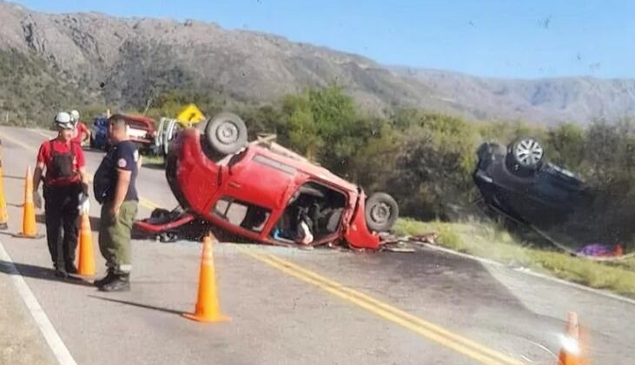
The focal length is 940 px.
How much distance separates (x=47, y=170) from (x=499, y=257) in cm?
752

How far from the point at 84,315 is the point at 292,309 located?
82.2 inches

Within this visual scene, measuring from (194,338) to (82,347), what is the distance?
977 mm

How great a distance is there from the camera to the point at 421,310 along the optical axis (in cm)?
988

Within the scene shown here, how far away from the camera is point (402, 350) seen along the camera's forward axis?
7886 mm

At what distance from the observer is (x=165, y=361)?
7086 millimetres

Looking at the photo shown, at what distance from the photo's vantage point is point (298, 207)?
1422 centimetres

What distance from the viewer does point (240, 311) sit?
363 inches

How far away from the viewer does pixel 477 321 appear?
946 centimetres

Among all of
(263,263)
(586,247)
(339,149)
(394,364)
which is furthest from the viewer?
(339,149)

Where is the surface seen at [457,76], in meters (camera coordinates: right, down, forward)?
(3.82, -2.91, 25.60)

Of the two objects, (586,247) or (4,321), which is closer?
(4,321)

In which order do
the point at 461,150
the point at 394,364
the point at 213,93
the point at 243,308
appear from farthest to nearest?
the point at 213,93, the point at 461,150, the point at 243,308, the point at 394,364

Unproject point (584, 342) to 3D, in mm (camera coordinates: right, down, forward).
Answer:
(2509, 1508, 8854)

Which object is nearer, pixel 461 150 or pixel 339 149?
pixel 461 150

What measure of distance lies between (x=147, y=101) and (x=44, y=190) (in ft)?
196

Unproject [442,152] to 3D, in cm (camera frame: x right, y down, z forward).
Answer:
(345, -83, 2586)

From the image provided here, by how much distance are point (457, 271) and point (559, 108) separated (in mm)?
9338

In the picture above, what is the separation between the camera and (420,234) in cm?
1712

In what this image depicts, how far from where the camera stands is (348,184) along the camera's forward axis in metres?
14.1

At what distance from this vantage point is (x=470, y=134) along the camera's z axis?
88.8ft

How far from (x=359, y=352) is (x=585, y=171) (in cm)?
1367

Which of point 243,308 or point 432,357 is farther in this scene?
point 243,308
